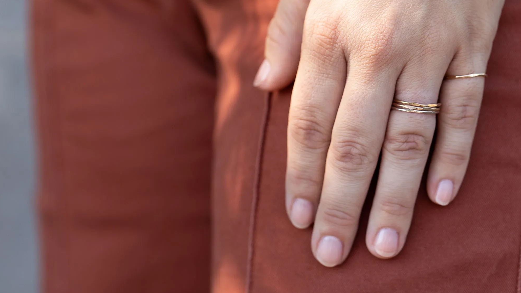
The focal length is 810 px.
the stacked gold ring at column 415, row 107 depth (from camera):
31.5 cm.
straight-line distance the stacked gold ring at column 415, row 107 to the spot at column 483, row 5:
4.6 cm.
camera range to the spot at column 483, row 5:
31.1 cm.
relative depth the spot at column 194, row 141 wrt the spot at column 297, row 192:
11.8 cm.
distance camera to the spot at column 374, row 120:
31.5 cm.
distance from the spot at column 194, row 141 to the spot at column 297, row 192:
12.9 cm.
